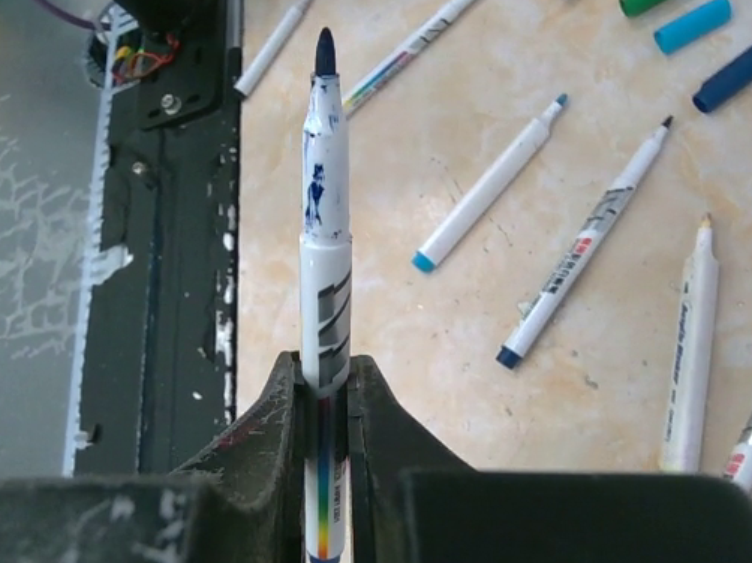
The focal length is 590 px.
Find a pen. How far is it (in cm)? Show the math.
Location: (619, 190)
Opposite edges: (505, 364), (670, 116)
Apparent span = sqrt((670 - 505)^2 + (364 - 116)^2) = 298 px
Physical span: about 13.5 cm
Distance = focal length * physical span / apparent span = 590 * 13.5 / 298 = 26.7 cm
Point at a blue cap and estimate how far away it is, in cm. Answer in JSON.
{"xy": [709, 17], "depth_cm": 26.4}
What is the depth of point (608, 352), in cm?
25.3
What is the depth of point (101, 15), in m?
0.49
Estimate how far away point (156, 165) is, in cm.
40.8
